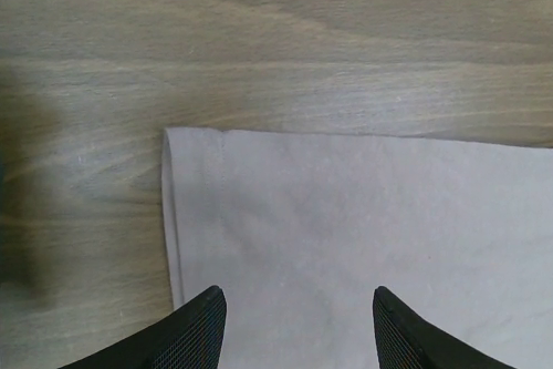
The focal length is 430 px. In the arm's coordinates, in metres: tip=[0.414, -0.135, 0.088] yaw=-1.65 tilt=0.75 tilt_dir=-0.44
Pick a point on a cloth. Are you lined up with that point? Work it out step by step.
Cloth: pixel (527, 252)
Where the gripper would land if lowered vertically: (258, 255)
Offset right in the image ≈ 0.166 m
Offset up in the image ≈ -0.010 m
Image right, in the arm's axes = (cos(yaw), sin(yaw)) = (cos(-1.65), sin(-1.65)) = (-0.079, -0.997)
Image up, in the arm's axes = (-sin(yaw), cos(yaw)) = (0.997, -0.079)
Move = offset right × image right + offset up × image up = 0.166 × (-0.079, -0.997) + (-0.010) × (0.997, -0.079) = (-0.023, -0.165) m
New position = tip + move = (0.414, -0.135) + (-0.023, -0.165) = (0.391, -0.300) m
Length of the move = √((-0.023)² + (-0.165)²) = 0.167 m
Lined up (within 0.02 m)? 0.167 ≥ 0.02, so no
